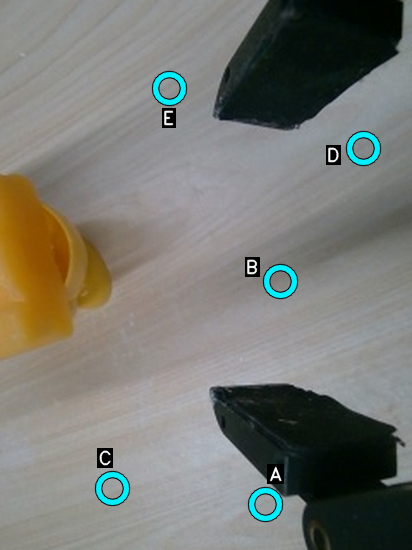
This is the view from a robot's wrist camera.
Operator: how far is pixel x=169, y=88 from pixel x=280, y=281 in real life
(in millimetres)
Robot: ~118 mm
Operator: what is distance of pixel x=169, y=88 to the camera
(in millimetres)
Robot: ~203 mm
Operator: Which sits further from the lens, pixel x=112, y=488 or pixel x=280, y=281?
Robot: pixel x=112, y=488
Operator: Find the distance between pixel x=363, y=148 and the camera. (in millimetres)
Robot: ~174 mm
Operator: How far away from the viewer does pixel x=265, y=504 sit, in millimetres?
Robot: ~189 mm
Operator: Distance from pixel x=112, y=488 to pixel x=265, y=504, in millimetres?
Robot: ~91 mm
